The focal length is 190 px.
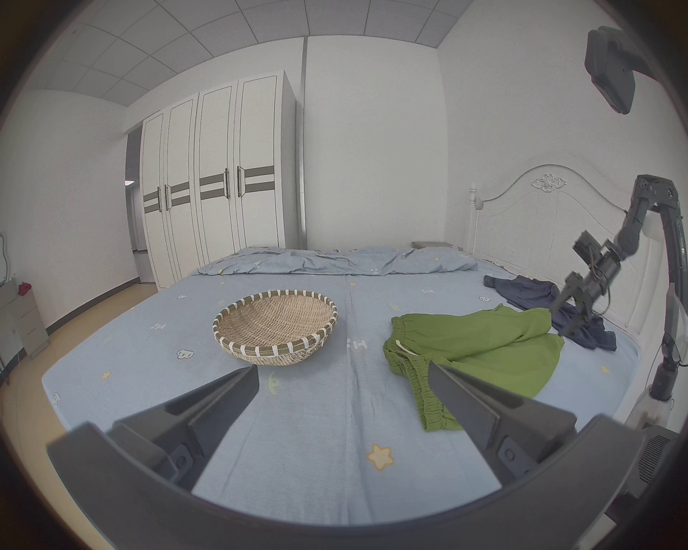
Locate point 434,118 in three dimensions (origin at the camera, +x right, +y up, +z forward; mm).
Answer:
(987, 1695, 1508)

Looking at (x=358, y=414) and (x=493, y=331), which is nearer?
(x=358, y=414)

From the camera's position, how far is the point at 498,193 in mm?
992

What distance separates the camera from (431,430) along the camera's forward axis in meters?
0.207

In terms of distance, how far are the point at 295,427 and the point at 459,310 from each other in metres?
0.562

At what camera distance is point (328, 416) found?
0.241 m

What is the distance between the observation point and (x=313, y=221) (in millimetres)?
1855

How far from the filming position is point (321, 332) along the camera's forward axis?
33.2cm

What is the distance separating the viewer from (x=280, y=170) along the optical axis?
122.2 centimetres

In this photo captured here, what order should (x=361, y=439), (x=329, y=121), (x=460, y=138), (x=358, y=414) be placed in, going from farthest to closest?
1. (x=329, y=121)
2. (x=460, y=138)
3. (x=358, y=414)
4. (x=361, y=439)

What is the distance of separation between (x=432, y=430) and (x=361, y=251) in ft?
3.163

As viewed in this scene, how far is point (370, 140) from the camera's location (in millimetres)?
1618

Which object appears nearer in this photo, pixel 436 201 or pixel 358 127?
pixel 358 127

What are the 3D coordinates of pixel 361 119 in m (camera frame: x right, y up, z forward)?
(0.186, 1.589, 1.546)

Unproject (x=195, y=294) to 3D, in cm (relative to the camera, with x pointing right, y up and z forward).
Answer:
(-62.2, -8.2, 65.5)

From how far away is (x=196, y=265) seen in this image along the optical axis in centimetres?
142.1

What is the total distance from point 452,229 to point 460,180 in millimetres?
502

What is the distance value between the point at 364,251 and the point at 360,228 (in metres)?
0.870

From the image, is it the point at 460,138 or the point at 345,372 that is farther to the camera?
the point at 460,138

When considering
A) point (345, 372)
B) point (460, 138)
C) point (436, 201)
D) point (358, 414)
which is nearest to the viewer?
point (358, 414)

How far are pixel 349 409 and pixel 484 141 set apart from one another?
6.001ft

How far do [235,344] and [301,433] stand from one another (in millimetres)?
181

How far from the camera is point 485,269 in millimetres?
955
